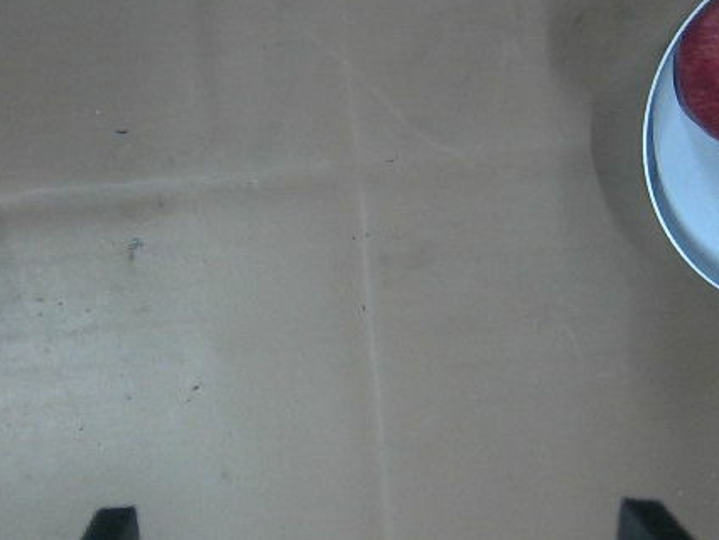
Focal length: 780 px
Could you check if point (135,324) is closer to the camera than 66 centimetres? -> Yes.
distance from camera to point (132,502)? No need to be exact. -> 43 centimetres.
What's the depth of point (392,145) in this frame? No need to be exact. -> 41 centimetres.
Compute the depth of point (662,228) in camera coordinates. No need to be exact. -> 42 centimetres.
